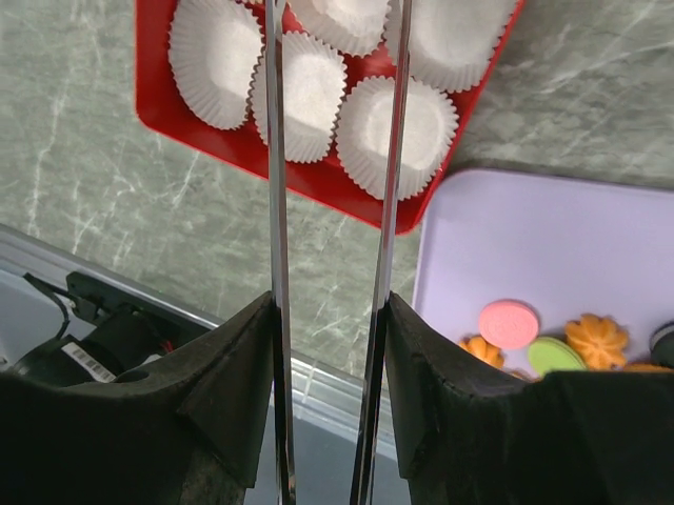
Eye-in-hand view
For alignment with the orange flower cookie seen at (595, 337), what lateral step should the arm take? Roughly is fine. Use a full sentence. In the left-right direction, the orange flower cookie seen at (595, 337) is displaced from the claw by 19 cm to the right.
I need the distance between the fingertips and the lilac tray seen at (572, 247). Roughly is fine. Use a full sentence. From the end effector fingertips to the lilac tray seen at (572, 247) it is 21 cm.
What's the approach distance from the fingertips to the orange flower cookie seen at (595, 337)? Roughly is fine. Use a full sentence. The remaining forward travel before the fingers are even with the orange flower cookie seen at (595, 337) is 6 cm.
